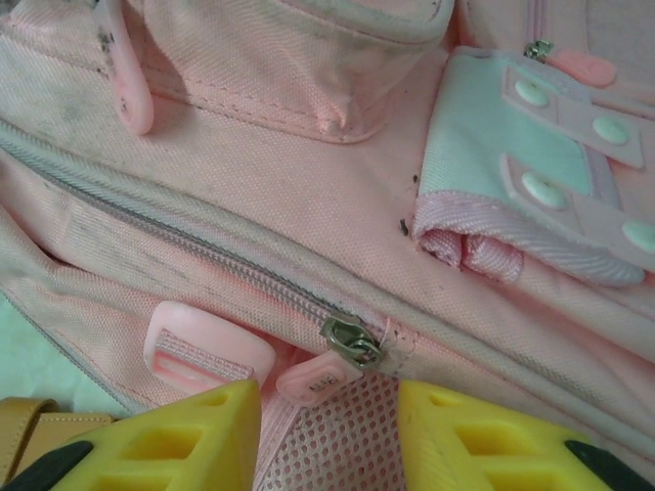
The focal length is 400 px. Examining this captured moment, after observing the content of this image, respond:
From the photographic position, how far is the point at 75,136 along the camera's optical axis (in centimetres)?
10.4

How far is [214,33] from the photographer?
0.316ft

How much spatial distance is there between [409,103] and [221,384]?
10.0 centimetres

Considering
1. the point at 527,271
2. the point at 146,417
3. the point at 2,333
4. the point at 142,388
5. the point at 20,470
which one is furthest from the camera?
the point at 2,333

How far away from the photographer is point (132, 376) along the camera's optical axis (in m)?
0.12

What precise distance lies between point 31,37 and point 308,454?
13.5 centimetres

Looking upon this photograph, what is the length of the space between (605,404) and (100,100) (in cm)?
14.4

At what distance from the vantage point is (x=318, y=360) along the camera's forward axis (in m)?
0.10

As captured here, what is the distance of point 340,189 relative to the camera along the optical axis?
10.1 cm

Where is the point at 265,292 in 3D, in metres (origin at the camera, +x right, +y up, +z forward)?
(-0.015, -0.010, 0.095)

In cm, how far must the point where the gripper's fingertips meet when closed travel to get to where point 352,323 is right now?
2.0

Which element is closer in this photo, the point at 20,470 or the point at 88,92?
the point at 88,92

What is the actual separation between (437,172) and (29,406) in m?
0.22

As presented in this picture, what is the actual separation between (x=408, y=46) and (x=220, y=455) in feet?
0.32

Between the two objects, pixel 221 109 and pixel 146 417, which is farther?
pixel 221 109

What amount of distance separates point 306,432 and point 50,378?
0.18m

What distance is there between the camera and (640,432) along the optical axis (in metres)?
0.09

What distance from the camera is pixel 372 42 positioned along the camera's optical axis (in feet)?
0.30

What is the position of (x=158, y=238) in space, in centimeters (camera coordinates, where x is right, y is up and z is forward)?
(-4.2, 0.3, 10.0)

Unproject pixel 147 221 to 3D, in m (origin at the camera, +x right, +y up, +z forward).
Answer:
(-0.044, 0.007, 0.098)

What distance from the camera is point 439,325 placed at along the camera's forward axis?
90 mm

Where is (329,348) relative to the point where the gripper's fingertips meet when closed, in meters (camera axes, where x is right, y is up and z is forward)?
(0.000, 0.012, 0.001)

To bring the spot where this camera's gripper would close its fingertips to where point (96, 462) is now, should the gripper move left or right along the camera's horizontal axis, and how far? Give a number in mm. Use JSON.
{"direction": "left", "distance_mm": 35}

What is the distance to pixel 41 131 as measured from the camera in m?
0.10

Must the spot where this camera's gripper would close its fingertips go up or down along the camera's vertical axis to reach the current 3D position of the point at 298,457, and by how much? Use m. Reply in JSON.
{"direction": "down", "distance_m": 0.020}

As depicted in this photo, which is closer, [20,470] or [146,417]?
[146,417]

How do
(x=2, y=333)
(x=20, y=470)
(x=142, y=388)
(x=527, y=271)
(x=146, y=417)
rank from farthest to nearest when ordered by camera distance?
(x=2, y=333)
(x=20, y=470)
(x=142, y=388)
(x=527, y=271)
(x=146, y=417)
